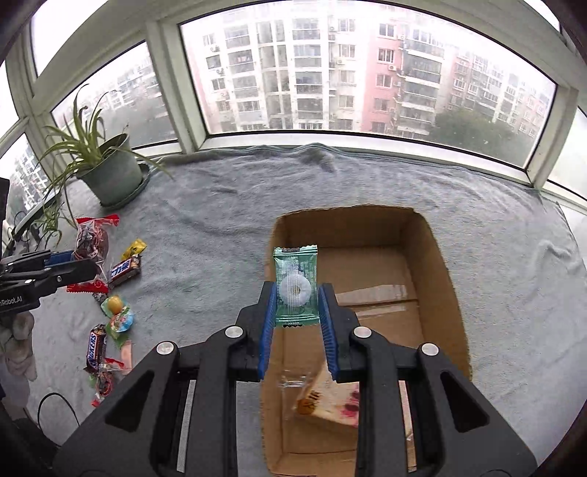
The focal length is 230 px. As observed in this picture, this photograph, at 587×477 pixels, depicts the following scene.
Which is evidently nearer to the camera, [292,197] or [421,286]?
[421,286]

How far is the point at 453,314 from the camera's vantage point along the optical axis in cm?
16.4

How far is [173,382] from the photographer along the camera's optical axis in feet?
0.17

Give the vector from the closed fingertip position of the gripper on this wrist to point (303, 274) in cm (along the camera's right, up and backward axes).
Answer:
(0.4, 1.2, -0.1)

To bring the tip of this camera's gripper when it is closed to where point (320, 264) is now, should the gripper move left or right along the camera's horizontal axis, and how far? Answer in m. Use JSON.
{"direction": "right", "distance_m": 0.030}

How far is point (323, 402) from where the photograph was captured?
14.3 centimetres

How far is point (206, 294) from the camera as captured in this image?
0.26 m

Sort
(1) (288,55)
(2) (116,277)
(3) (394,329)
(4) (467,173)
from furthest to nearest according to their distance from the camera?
(4) (467,173), (1) (288,55), (2) (116,277), (3) (394,329)

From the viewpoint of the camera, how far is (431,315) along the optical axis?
196mm

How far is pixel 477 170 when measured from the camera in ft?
1.23

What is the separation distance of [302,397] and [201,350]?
127mm

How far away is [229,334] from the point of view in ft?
0.24

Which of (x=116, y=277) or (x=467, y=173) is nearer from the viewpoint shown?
(x=116, y=277)

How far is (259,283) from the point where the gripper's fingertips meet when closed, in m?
0.14

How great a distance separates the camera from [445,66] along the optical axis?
0.26 metres

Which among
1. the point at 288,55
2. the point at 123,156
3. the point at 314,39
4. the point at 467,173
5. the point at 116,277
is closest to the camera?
the point at 116,277

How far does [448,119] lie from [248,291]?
49.3cm

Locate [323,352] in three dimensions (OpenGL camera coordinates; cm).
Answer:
(3.0, -12.4, -20.7)

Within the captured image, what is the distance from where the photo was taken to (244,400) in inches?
7.05

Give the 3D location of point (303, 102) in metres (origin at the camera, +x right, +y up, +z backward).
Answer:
(0.018, 0.254, -0.395)

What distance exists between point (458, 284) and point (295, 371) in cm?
22.9

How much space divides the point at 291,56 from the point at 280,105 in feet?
0.36

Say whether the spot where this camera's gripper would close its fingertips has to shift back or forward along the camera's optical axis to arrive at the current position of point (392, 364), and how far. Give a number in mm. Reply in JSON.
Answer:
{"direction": "back", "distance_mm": 73}

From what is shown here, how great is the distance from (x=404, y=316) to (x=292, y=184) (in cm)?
26.3

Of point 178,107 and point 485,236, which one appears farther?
point 178,107

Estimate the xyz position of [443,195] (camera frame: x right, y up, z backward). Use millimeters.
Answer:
(265, 66, -336)

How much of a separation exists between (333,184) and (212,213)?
202 mm
